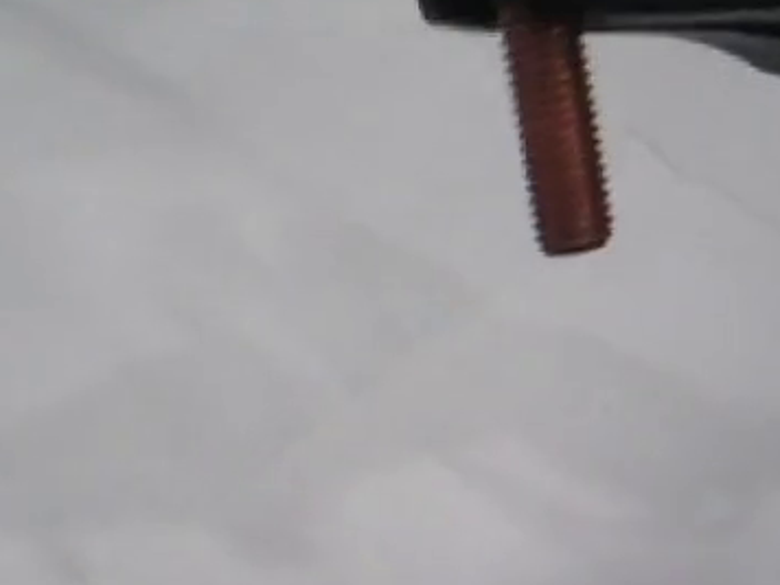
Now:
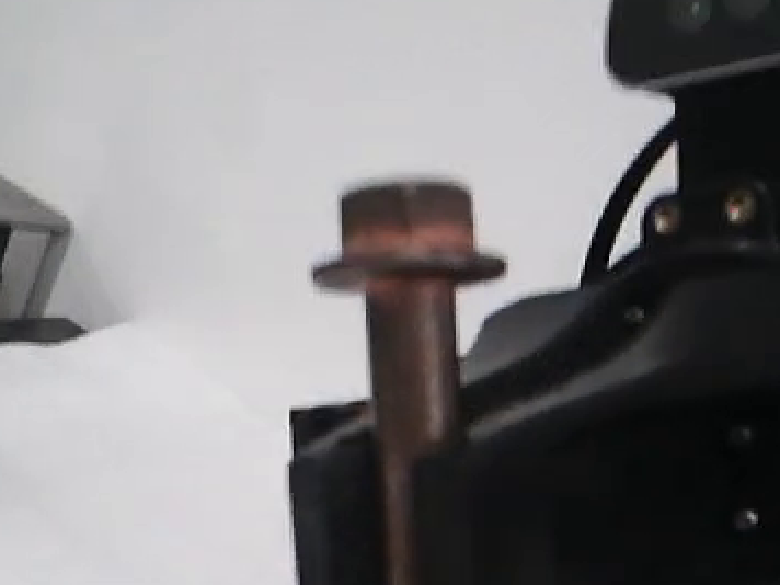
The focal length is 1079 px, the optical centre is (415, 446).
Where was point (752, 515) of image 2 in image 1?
moved
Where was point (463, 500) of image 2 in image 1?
moved
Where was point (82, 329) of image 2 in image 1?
out of view
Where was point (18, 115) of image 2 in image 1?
out of view
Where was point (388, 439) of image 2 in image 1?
moved
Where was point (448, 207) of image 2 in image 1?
moved
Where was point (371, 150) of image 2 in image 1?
out of view
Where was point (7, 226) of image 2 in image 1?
out of view
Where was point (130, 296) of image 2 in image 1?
out of view
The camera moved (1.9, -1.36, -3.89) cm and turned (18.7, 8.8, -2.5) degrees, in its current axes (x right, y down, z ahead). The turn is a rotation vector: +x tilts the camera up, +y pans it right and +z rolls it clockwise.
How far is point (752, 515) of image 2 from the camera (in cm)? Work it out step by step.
Match in image 1: it moved, so can't triangulate
Depth ≈ 13.8 cm
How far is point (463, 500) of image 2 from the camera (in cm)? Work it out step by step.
Match in image 1: it moved, so can't triangulate
Depth ≈ 10.9 cm
